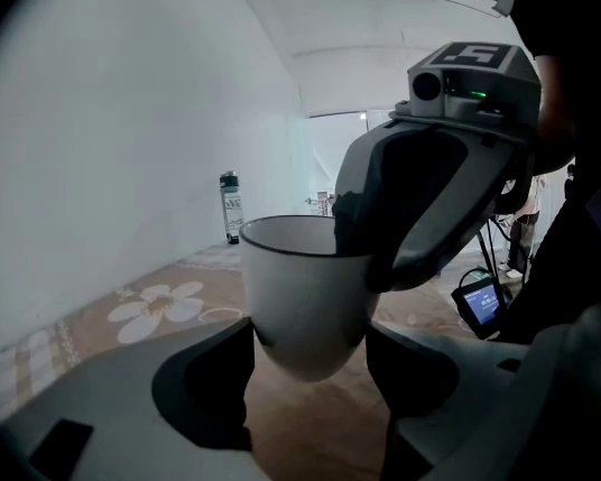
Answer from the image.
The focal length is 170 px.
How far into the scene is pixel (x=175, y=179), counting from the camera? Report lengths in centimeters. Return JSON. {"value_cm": 45.2}
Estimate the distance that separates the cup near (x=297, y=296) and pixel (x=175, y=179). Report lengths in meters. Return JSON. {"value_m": 0.592}
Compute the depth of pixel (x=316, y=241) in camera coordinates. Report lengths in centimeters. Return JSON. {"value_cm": 10.6}
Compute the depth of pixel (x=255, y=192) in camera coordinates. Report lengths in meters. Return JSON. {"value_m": 0.941}
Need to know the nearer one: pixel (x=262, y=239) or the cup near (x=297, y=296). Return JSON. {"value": "cup near (x=297, y=296)"}
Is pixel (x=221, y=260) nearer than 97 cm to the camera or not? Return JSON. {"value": true}
